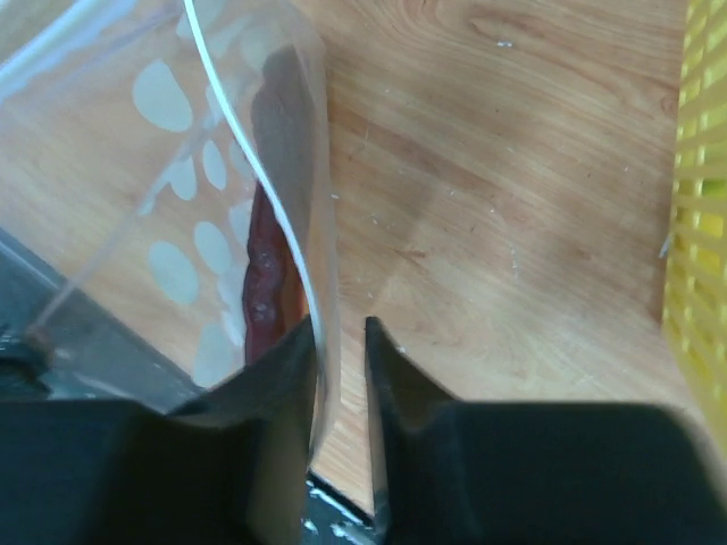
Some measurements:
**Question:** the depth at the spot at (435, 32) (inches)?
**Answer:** That's 12 in.

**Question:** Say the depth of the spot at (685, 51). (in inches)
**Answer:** Somewhere near 9 in.

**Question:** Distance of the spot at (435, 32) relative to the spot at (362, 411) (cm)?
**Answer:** My estimate is 28 cm.

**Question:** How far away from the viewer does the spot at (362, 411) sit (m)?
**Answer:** Roughly 0.35 m.

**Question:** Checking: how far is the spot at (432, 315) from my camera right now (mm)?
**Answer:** 319 mm.

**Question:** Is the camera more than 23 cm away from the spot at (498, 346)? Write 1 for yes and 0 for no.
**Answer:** 1

